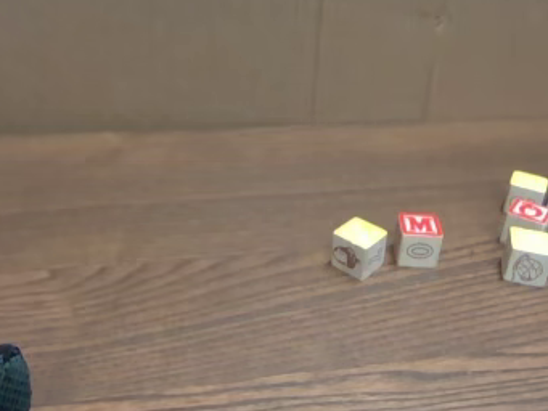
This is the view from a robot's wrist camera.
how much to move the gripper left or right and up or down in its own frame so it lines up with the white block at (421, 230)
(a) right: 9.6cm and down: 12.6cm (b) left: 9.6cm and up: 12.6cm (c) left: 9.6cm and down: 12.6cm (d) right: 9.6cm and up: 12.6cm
a
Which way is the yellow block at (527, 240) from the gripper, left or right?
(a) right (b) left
a
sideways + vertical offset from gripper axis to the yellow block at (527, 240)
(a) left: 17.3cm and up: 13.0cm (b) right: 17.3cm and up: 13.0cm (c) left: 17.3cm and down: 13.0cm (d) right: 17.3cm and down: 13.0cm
d
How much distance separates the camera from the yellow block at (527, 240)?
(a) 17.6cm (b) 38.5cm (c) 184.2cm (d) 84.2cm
b
